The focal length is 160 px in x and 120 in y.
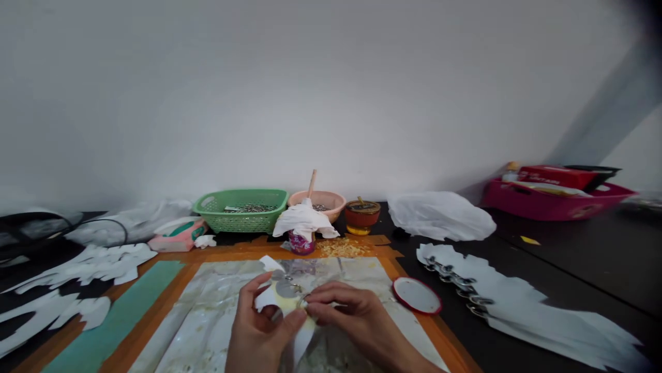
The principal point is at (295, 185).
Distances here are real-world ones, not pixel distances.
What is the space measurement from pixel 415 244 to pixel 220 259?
0.497m

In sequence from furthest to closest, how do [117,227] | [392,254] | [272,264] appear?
[117,227]
[392,254]
[272,264]

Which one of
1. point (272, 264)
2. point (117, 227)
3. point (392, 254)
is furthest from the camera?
point (117, 227)

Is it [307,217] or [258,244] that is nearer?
[307,217]

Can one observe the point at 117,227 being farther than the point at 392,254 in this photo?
Yes

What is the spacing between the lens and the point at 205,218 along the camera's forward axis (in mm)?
472

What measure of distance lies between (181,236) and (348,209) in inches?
17.83

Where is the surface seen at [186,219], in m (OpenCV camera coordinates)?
(-0.316, 0.131, 0.472)

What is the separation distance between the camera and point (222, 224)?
474mm

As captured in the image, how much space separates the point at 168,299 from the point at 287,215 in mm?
304

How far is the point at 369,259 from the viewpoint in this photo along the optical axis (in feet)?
1.242

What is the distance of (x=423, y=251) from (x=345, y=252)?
187 millimetres

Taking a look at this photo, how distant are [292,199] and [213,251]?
0.286 metres

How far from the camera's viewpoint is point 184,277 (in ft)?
1.156

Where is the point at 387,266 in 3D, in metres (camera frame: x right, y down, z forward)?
(0.204, 0.240, 0.362)

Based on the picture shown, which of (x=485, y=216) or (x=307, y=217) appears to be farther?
(x=485, y=216)

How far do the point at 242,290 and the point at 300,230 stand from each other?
15.4cm

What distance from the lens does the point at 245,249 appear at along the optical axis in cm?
43.1

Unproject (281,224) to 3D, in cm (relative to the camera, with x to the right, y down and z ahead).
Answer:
(-3.1, 11.6, 36.6)

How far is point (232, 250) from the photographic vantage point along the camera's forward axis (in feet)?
1.405

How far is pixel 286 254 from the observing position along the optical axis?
407 mm

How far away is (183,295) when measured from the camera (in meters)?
0.313

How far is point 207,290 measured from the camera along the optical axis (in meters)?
0.322
